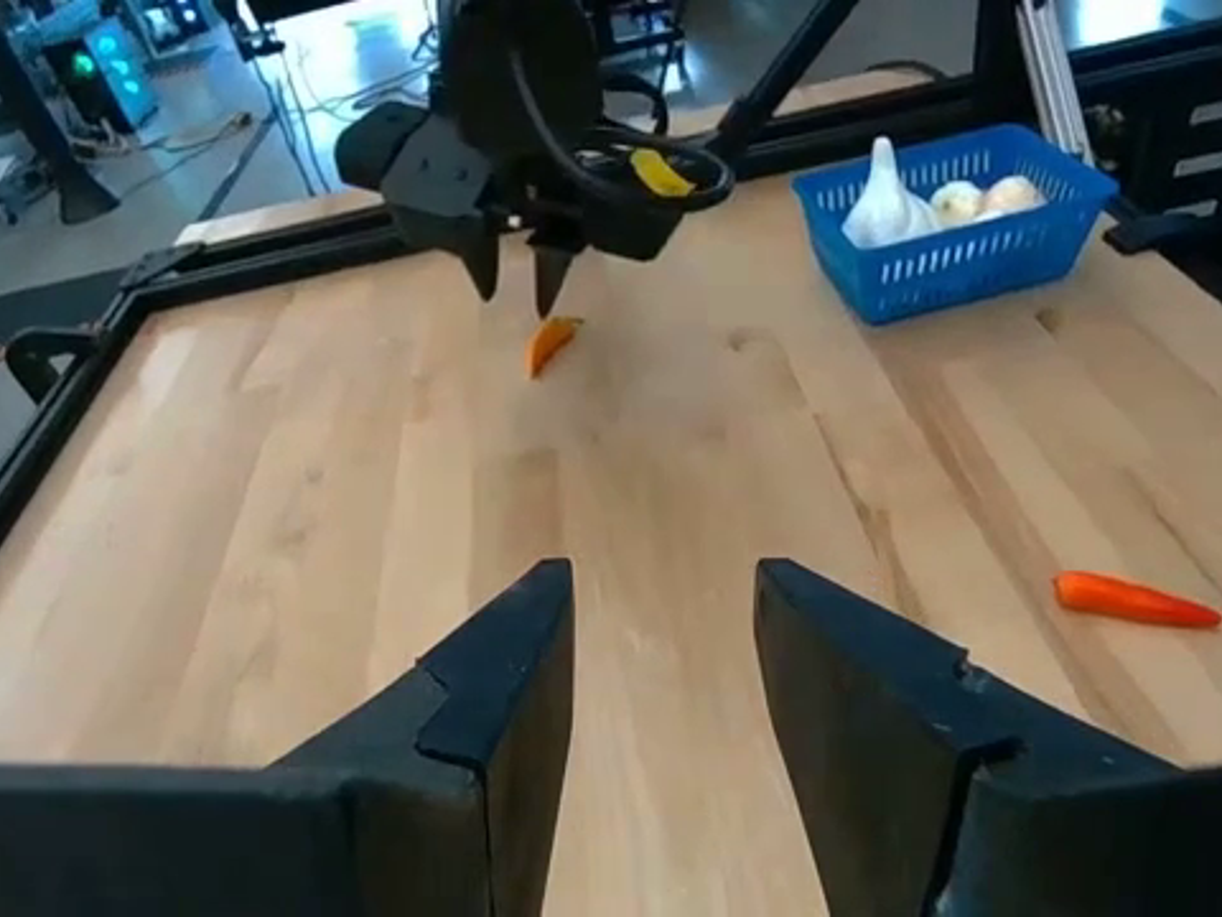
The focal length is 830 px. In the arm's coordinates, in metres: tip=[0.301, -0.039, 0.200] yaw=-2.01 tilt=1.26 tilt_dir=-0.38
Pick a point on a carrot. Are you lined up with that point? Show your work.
Carrot: at (1090, 594)
Where the gripper would land if it went straight down: below the image
Error right in the image ≈ 0.150 m
Error up in the image ≈ 0.146 m
Image right, in the arm's axes = (cos(yaw), sin(yaw)) = (cos(-2.01), sin(-2.01)) = (-0.425, -0.905)
Image up, in the arm's axes = (-sin(yaw), cos(yaw)) = (0.905, -0.425)
Move = error right · image right + error up · image up = 0.150 · (-0.425, -0.905) + 0.146 · (0.905, -0.425) = (0.068, -0.198) m
Target = tip + move = (0.301, -0.039) + (0.068, -0.198) = (0.369, -0.237) m
Distance to move = √(0.068² + (-0.198)²) = 0.209 m
Lined up (within 0.02 m)? 0.209 ≥ 0.02, so no
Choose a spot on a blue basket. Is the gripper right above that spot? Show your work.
Blue basket: at (983, 258)
Where the gripper would land if it went straight down: below the image
Error right in the image ≈ 0.185 m
Error up in the image ≈ 0.364 m
Image right, in the arm's axes = (cos(yaw), sin(yaw)) = (cos(-2.01), sin(-2.01)) = (-0.425, -0.905)
Image up, in the arm's axes = (-sin(yaw), cos(yaw)) = (0.905, -0.425)
Move = error right · image right + error up · image up = 0.185 · (-0.425, -0.905) + 0.364 · (0.905, -0.425) = (0.251, -0.322) m
Target = tip + move = (0.301, -0.039) + (0.251, -0.322) = (0.552, -0.361) m
Distance to move = √(0.251² + (-0.322)²) = 0.408 m
Lined up (within 0.02 m)? 0.408 ≥ 0.02, so no
